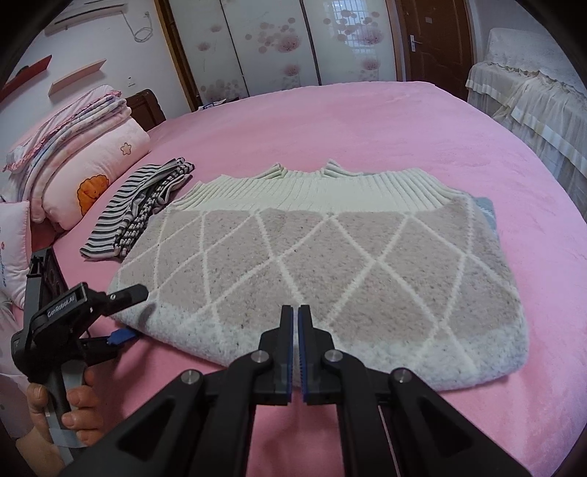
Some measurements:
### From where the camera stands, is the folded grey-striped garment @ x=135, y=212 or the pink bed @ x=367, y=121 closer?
the folded grey-striped garment

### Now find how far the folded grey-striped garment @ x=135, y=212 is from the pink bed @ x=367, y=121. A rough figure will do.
547 millimeters

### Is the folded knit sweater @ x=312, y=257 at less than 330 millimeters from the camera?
yes

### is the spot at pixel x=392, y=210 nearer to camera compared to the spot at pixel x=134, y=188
yes

